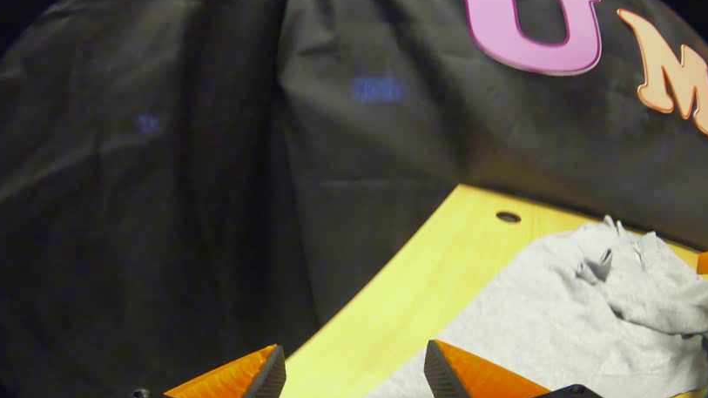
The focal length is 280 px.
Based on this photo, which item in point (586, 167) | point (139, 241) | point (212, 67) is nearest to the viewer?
point (139, 241)

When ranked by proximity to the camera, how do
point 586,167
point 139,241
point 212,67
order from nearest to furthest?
point 139,241 < point 212,67 < point 586,167

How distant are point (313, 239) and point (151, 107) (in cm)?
56.9

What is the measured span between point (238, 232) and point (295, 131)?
293mm

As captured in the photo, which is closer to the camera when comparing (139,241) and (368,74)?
(139,241)

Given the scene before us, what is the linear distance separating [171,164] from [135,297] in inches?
9.03

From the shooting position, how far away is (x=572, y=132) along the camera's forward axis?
17.33 inches

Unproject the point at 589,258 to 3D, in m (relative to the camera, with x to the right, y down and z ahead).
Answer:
(0.316, 0.077, 0.268)

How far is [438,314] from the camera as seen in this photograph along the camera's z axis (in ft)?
0.877

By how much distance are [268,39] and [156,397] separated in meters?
0.640

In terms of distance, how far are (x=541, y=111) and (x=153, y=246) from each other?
2.443 ft

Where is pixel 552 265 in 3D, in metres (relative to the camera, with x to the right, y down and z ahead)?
(0.250, 0.086, 0.277)

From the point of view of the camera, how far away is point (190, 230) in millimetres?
389

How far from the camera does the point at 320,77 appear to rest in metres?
0.569

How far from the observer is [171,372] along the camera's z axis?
1.103 feet

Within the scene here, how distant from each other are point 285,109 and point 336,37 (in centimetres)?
22.5

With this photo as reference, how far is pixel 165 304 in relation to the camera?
34.3cm

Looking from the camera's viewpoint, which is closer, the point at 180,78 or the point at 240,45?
the point at 180,78

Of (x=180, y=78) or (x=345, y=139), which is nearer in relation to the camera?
(x=180, y=78)

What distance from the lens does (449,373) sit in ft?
0.312

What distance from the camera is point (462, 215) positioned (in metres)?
0.507

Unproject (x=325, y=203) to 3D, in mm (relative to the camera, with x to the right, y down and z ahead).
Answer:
(-72, 12, 693)

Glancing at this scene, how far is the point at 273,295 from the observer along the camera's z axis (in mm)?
646
